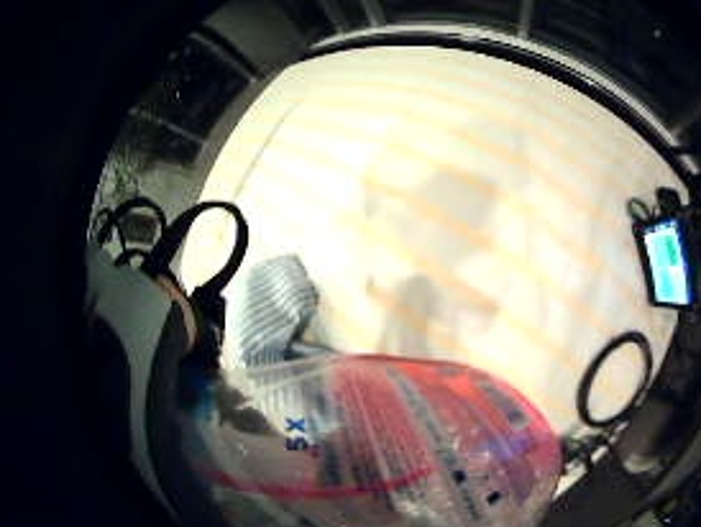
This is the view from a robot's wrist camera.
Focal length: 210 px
Depth comparison between the spot at (x=477, y=321) and the spot at (x=244, y=162): which is farther?

spot at (x=244, y=162)

